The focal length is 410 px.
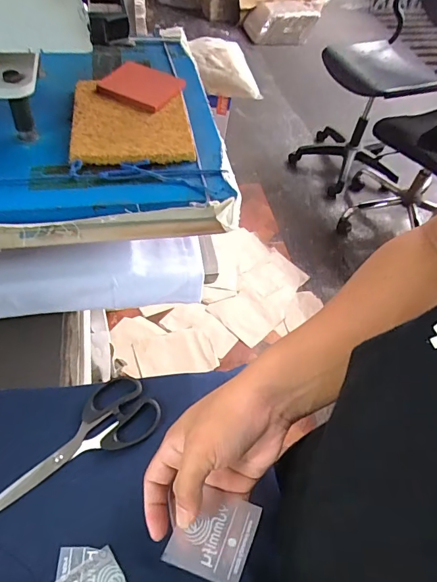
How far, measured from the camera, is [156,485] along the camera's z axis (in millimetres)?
326

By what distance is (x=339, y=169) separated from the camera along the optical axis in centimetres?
231.3

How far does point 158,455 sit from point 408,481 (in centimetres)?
18.9

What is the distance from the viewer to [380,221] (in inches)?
86.77

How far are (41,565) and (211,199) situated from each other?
0.362 metres

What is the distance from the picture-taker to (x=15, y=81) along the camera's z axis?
1.362 ft

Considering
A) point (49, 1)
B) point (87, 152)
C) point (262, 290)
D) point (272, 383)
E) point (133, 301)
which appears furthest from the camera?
point (262, 290)

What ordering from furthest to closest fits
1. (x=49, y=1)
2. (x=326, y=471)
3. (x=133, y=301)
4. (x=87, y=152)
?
1. (x=133, y=301)
2. (x=87, y=152)
3. (x=49, y=1)
4. (x=326, y=471)

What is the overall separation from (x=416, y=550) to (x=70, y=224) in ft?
1.238

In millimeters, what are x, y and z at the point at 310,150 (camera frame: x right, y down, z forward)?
(497, -760, 2263)

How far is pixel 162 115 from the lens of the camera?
50.6 centimetres

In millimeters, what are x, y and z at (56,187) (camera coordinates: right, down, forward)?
(-167, -106, 417)

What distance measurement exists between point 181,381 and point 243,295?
4.131 ft

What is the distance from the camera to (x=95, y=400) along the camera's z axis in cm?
40.1

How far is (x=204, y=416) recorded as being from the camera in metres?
0.302

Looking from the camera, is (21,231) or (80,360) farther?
(80,360)

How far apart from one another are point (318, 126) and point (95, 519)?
260.8 cm

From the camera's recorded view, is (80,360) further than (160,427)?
Yes

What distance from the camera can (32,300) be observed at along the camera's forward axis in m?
0.513

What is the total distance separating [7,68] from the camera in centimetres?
40.8

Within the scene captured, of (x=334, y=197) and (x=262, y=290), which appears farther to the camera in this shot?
(x=334, y=197)

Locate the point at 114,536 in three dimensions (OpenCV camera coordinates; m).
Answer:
(-0.088, 0.208, 0.339)

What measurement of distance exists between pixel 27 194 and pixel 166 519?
33.0 centimetres
